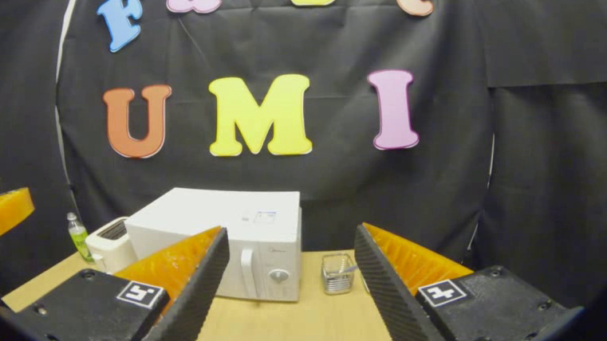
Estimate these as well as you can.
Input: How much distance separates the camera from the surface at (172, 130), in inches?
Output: 30.0 inches from the camera.
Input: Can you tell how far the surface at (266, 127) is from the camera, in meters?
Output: 0.826 meters, roughly.
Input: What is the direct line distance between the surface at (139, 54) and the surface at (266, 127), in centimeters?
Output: 55.1 centimeters
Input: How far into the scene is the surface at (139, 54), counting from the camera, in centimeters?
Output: 65.7 centimeters or so.
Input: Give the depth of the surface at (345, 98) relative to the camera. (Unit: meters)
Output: I'd say 0.810 meters.
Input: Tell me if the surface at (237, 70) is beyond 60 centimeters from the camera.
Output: yes
